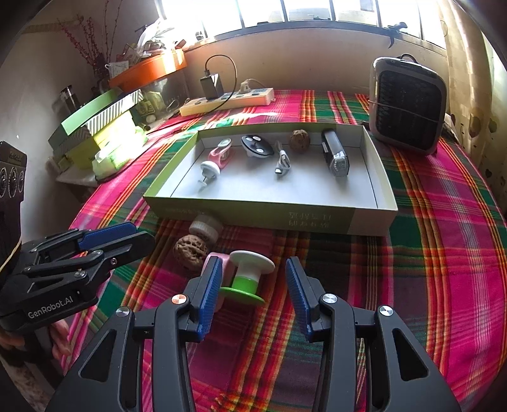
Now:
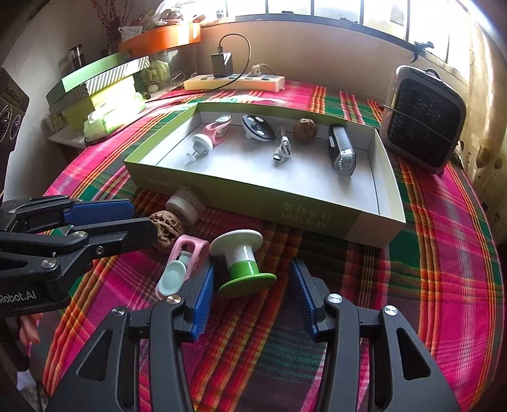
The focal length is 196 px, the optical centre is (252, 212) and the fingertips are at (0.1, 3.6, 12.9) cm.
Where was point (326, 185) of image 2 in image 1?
[325, 188]
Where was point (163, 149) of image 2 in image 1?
[175, 180]
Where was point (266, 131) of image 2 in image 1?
[265, 148]
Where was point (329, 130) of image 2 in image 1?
[321, 136]
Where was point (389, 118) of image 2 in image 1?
[375, 111]
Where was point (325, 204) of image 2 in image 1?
[323, 207]
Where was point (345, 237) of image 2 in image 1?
[347, 232]
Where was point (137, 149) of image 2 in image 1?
[153, 184]
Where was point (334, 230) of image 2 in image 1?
[336, 228]
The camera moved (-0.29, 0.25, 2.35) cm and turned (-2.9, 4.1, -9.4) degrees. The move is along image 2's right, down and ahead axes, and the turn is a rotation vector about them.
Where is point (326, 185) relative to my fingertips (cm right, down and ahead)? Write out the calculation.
In image 1: (325, 188)
Lens distortion: small
With the camera's turn undone = (325, 188) rotated by (2.9, -4.1, 9.4) degrees = (314, 190)
Disparity in x = 314 - 326 = -12 px
Pixels from centre = 314 - 252 = 62 px
Depth = (focal length * move right - pixels from centre * move ahead) / disparity = (196 * (-0.29) - 62 * 2.35) / (-12) = (-56.84 - 145.7) / (-12) = -202.54 / (-12) = 16.9 cm
Right of the camera: about 6.8 cm
Down from the camera: about -2.5 cm
Offset = (right, down, depth) - fingertips = (6.8, -2.5, 16.9) - (0.1, 3.6, 12.9) = (6.7, -6.1, 4.0) cm
Between the fingers? no
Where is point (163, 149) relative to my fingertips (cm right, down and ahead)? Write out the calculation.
In image 1: (175, 180)
Lens distortion: too large to triangulate
Estimated depth: about 20.1 cm
Right of the camera: about -10.3 cm
Down from the camera: about -7.3 cm
Offset = (right, down, depth) - fingertips = (-10.3, -7.3, 20.1) - (0.1, 3.6, 12.9) = (-10.4, -10.9, 7.2) cm
Between the fingers? no
